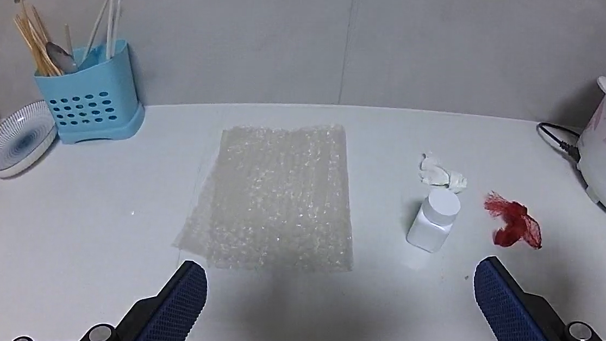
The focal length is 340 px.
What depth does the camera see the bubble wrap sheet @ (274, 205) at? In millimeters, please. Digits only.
388
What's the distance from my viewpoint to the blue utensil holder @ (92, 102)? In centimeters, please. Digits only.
37.5
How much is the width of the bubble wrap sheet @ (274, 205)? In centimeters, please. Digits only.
18.4
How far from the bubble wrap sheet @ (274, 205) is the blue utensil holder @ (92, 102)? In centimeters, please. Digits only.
30.9
